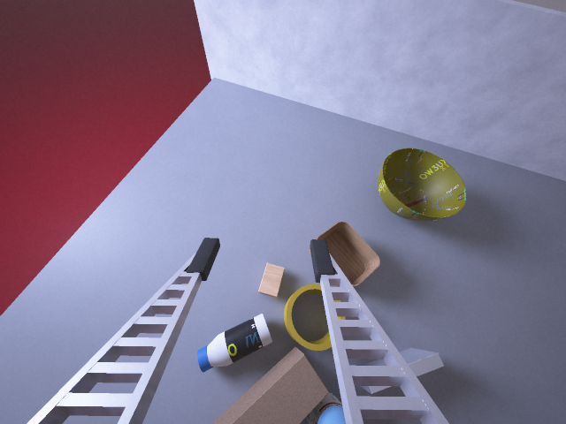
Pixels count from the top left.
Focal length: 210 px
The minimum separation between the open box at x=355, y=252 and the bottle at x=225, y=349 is 13 centimeters.
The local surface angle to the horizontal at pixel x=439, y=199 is 59°.
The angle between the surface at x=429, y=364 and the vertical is 90°.
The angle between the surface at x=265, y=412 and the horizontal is 0°.
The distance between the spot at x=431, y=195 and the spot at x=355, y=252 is 23 centimeters.
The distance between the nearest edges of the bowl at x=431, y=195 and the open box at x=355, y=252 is 10 centimeters.
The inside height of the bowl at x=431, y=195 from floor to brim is 8 centimeters.
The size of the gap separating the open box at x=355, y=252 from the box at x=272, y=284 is 6 centimeters.
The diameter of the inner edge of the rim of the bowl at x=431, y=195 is 16 centimeters.
